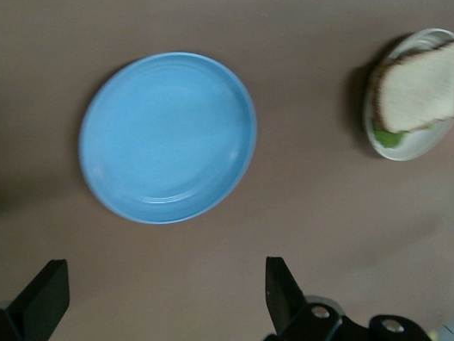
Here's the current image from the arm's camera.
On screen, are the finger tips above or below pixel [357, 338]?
above

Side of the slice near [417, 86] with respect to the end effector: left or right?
right

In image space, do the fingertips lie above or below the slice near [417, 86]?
below

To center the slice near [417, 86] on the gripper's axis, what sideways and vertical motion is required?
right: 31.3 centimeters and up: 10.6 centimeters

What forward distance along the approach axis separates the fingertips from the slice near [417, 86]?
about 28.8 centimeters

